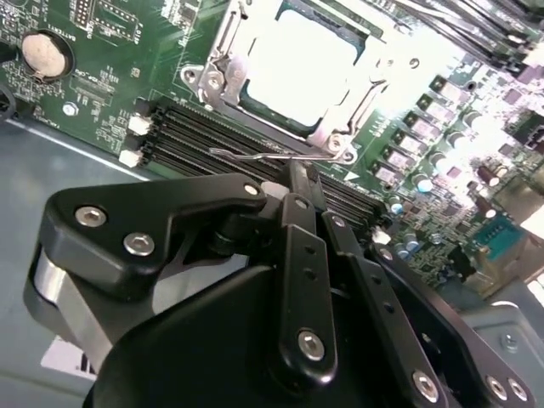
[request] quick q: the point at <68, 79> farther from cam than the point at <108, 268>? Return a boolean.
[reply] true
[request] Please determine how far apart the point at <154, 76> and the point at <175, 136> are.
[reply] 3.2 centimetres
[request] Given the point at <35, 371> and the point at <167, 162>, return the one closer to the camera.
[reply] the point at <35, 371>
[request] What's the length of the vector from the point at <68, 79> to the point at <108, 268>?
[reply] 14.9 centimetres
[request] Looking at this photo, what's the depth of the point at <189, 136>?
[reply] 18.3 centimetres
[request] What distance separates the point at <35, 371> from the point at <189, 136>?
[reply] 12.3 centimetres
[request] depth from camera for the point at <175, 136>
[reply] 18.3 centimetres
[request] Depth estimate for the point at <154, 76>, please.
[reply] 16.9 centimetres
